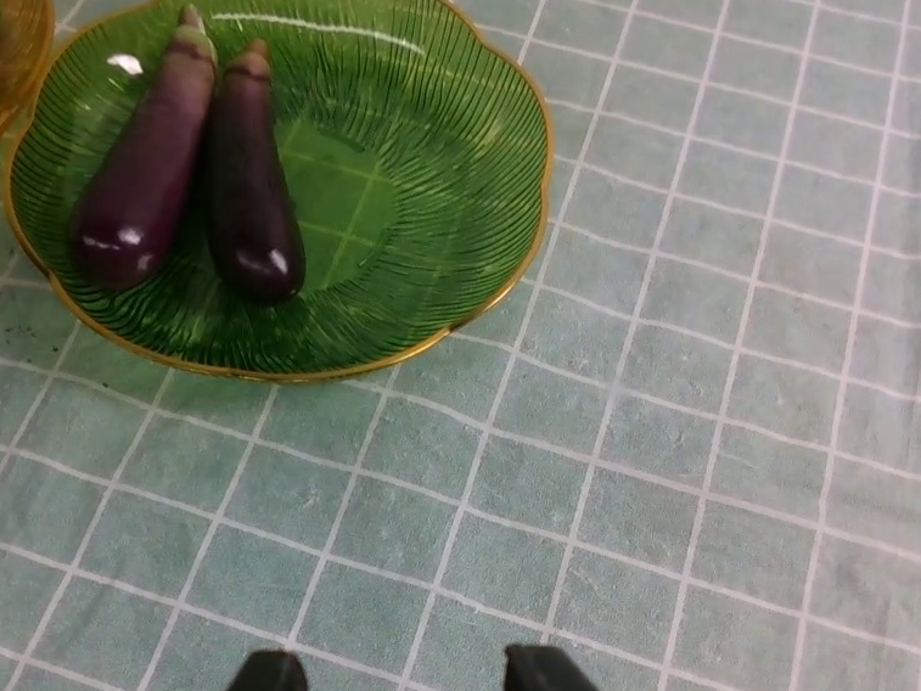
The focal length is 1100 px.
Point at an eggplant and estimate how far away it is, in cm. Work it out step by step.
Location: (128, 212)
Edge pixels: (120, 132), (194, 172)
Apparent span = √((194 - 120)² + (172 - 132)²) = 84 px
True span ≈ 3.9 cm
Depth = focal length × true span / apparent span = 1100 × 3.9 / 84 = 51.1 cm
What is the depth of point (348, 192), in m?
0.54
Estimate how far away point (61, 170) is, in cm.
52.1
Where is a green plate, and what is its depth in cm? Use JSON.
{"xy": [414, 127], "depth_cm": 56.2}
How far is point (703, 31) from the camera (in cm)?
60.3
